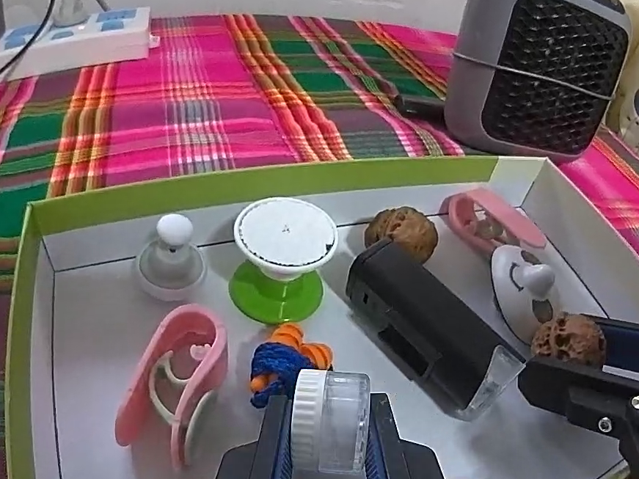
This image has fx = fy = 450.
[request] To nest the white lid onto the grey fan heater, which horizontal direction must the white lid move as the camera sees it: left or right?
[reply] right
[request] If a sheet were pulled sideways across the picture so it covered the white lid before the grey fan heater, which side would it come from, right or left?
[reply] left
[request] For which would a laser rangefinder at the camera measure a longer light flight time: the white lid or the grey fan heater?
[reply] the grey fan heater
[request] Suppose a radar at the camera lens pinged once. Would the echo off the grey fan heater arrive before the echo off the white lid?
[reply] no
